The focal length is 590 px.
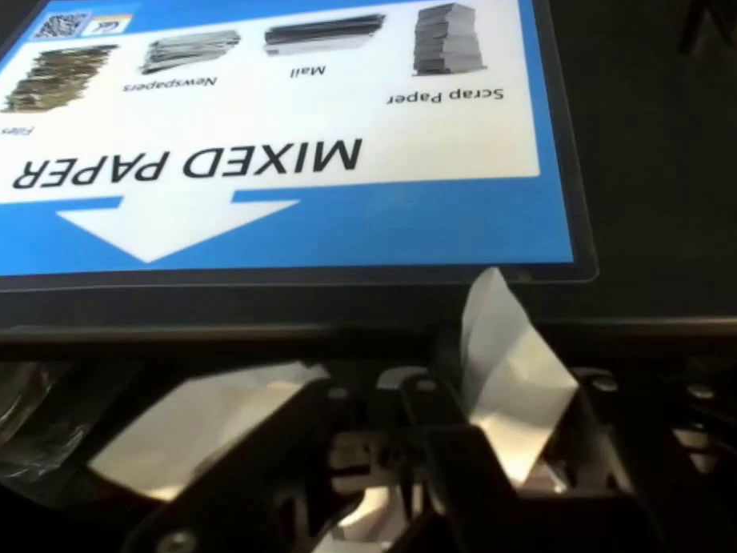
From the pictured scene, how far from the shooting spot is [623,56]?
238 mm

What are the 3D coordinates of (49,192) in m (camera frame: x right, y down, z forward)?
(-0.128, -0.034, 0.236)

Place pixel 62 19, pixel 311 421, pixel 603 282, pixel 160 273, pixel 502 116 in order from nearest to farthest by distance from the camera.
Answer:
1. pixel 311 421
2. pixel 603 282
3. pixel 160 273
4. pixel 502 116
5. pixel 62 19

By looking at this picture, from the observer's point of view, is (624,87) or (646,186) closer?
(646,186)

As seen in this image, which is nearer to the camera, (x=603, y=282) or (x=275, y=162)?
(x=603, y=282)

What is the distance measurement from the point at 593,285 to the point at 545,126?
0.241 ft

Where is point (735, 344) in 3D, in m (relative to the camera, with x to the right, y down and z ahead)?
(0.103, 0.019, 0.164)

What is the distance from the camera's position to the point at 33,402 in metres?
0.33

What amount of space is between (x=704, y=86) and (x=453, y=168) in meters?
0.10

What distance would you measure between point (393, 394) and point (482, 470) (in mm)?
38

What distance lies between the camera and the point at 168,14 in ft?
1.07

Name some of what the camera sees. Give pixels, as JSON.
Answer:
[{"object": "white tissue", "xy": [508, 346]}]

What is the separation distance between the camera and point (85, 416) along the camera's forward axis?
0.36 meters

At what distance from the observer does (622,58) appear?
0.778 feet

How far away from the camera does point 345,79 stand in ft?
0.84

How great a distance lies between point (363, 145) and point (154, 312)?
3.87 inches

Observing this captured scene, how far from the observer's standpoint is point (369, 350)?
0.590ft

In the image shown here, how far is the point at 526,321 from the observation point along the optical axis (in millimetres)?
148
